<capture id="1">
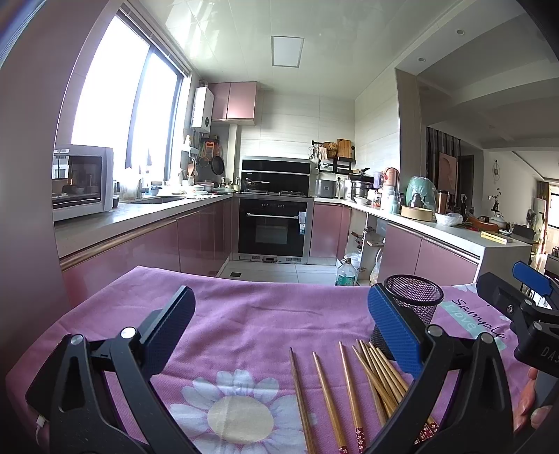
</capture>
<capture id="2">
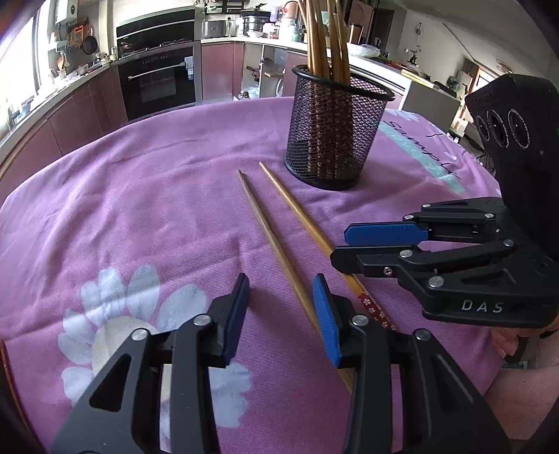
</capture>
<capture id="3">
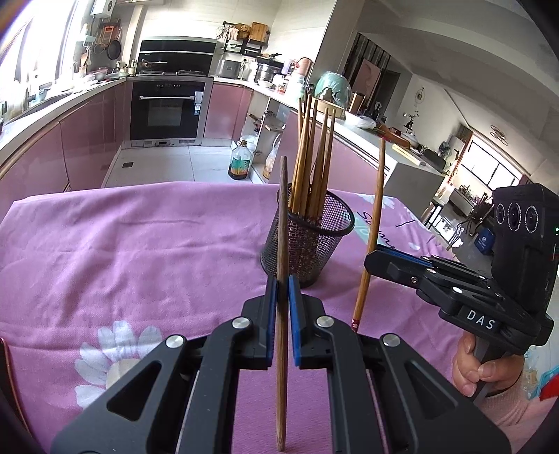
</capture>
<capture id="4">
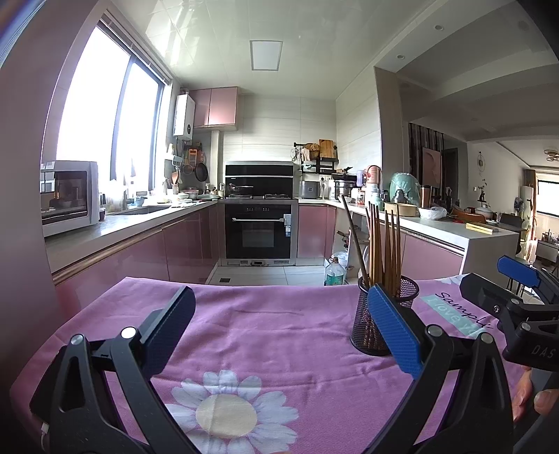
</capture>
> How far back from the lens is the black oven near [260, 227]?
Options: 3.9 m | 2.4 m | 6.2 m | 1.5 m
2.4 m
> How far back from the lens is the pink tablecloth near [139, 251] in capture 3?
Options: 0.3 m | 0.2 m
0.2 m
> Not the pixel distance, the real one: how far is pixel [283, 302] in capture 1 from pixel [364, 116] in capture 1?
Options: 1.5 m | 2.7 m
2.7 m
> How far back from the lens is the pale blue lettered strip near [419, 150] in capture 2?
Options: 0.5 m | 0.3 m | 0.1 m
0.3 m
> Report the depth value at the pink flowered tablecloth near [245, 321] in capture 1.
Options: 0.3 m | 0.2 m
0.3 m
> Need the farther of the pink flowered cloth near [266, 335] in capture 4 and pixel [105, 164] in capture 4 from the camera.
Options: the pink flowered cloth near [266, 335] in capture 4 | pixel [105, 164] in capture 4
pixel [105, 164] in capture 4
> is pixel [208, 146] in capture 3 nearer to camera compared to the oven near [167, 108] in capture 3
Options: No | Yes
No
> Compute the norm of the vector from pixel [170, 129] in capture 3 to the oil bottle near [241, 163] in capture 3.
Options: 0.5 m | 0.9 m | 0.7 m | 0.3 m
0.9 m
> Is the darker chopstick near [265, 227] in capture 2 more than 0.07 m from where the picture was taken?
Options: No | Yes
Yes
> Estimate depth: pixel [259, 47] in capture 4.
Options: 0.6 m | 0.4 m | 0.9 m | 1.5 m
1.5 m
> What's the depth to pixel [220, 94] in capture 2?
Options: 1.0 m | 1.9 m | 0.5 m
1.9 m
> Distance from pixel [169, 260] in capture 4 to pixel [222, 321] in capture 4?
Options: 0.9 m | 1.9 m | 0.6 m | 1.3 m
0.9 m
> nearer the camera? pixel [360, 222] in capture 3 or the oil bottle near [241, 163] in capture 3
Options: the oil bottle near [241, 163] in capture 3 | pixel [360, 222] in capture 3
pixel [360, 222] in capture 3
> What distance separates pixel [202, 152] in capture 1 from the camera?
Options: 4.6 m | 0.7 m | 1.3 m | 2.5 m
2.5 m
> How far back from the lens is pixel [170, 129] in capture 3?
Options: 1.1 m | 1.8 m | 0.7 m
1.8 m
